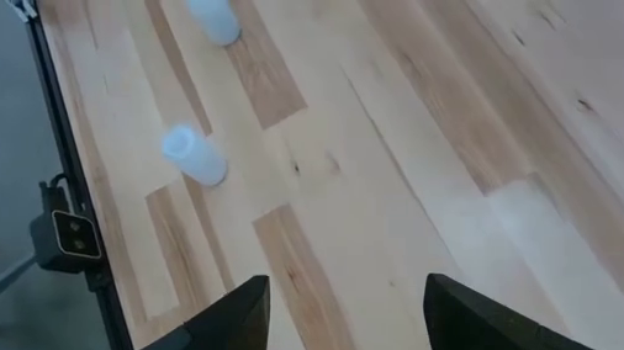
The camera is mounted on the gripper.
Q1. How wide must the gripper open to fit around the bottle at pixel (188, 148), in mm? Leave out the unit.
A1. 34

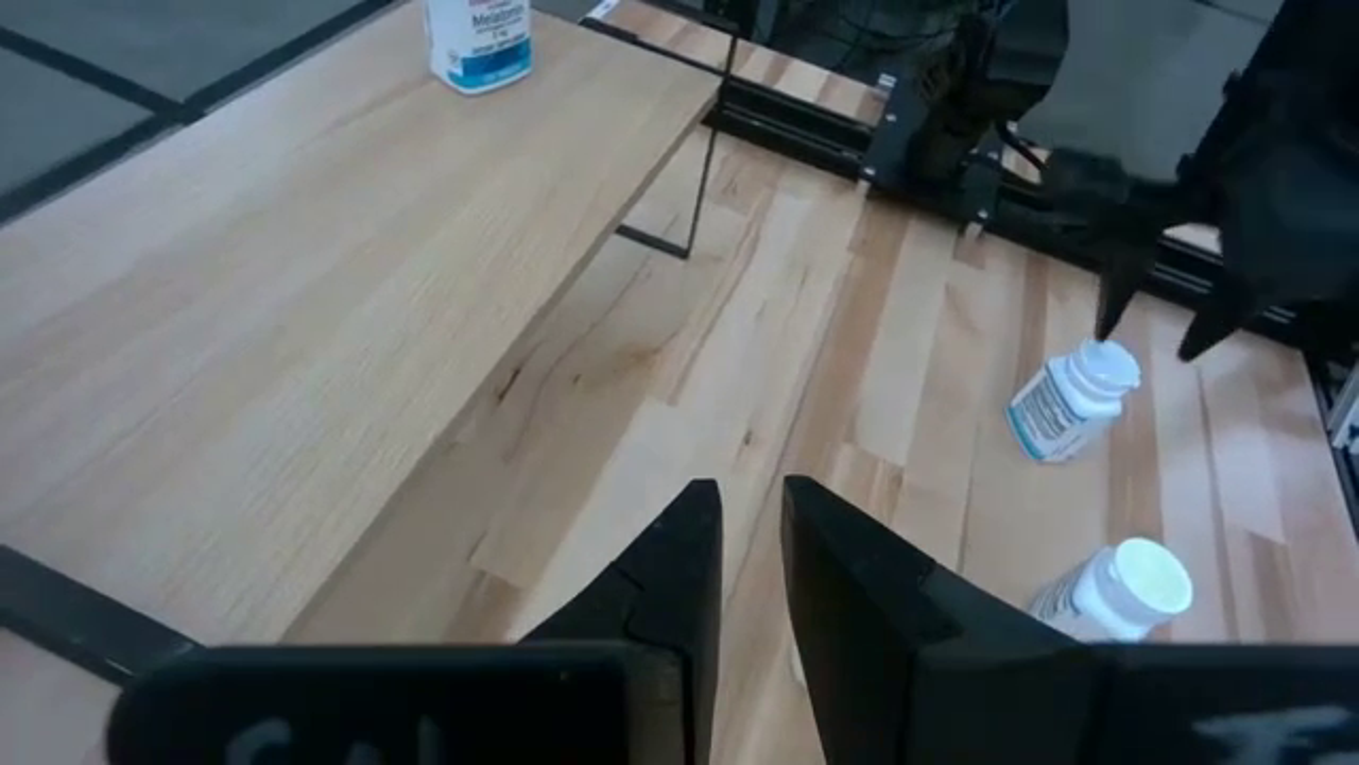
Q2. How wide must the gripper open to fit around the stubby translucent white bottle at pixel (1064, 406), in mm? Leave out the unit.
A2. 52

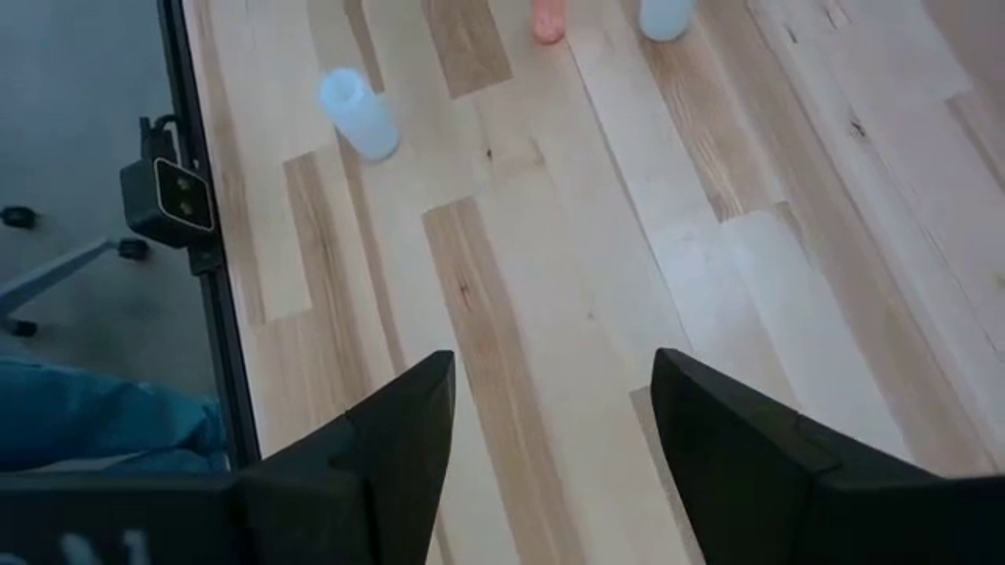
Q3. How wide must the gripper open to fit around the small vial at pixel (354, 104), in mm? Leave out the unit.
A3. 34

